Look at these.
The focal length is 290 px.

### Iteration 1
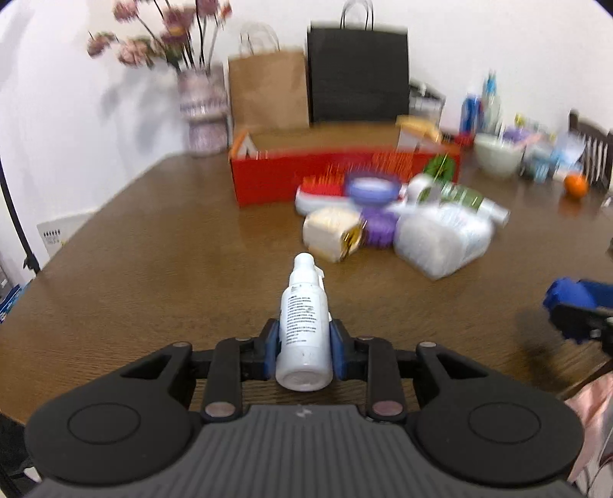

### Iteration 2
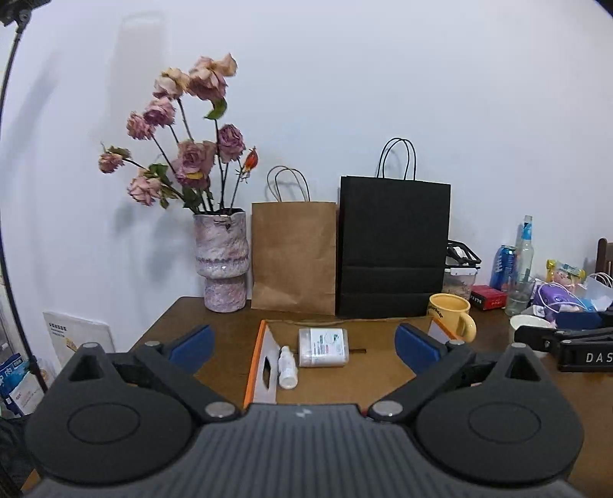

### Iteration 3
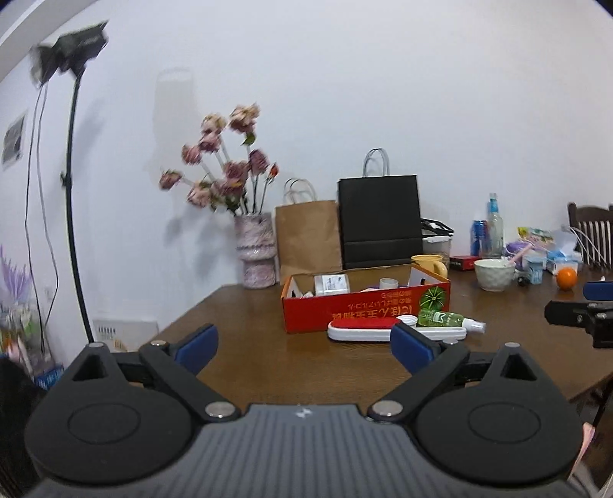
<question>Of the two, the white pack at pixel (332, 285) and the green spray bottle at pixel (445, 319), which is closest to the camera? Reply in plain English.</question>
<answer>In this photo, of the white pack at pixel (332, 285) and the green spray bottle at pixel (445, 319), the one closer to the camera is the green spray bottle.</answer>
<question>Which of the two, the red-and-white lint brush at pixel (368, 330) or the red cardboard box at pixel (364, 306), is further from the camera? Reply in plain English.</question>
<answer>Of the pair the red-and-white lint brush at pixel (368, 330) and the red cardboard box at pixel (364, 306), the one farther out is the red cardboard box.</answer>
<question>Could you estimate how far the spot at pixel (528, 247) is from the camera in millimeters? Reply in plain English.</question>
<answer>The spot at pixel (528, 247) has a depth from the camera of 599 mm.</answer>
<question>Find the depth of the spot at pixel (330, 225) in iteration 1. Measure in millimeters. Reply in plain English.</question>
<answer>In camera coordinates, the spot at pixel (330, 225) in iteration 1 has a depth of 256 mm.</answer>
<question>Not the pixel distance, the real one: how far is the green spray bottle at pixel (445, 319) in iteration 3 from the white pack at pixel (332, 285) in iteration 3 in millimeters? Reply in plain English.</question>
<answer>A string stretched from the green spray bottle at pixel (445, 319) in iteration 3 to the white pack at pixel (332, 285) in iteration 3 would measure 306 mm.</answer>
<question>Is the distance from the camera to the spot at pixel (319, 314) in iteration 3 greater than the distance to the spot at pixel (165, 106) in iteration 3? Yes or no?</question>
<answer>No.</answer>
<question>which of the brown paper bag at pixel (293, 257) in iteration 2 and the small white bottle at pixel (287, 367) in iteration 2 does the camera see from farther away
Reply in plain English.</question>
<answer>In terms of distance to the camera, between the brown paper bag at pixel (293, 257) in iteration 2 and the small white bottle at pixel (287, 367) in iteration 2 the larger belongs to the brown paper bag.</answer>
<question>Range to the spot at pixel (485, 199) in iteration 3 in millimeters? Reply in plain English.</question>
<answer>The camera depth at the spot at pixel (485, 199) in iteration 3 is 934 mm.</answer>
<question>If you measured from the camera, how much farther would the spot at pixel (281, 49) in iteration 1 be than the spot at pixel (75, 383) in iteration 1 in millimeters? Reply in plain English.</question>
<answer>Along the optical axis, the spot at pixel (281, 49) in iteration 1 lies beyond the spot at pixel (75, 383) in iteration 1 by 491 mm.</answer>
